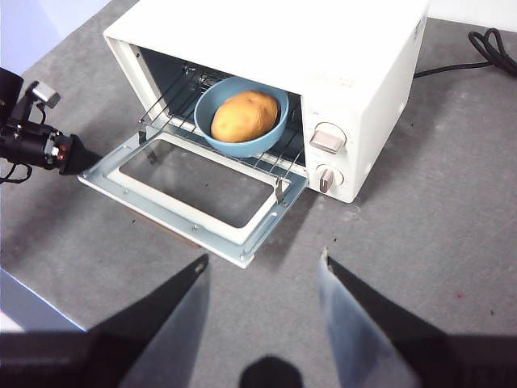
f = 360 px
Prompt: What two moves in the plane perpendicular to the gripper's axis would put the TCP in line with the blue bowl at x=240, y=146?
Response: 28 mm left, 31 mm down.

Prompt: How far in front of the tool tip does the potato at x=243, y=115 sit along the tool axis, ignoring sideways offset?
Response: Around 335 mm.

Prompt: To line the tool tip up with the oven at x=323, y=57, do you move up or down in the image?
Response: Up.

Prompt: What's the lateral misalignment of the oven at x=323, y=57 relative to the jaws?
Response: 63 mm right.

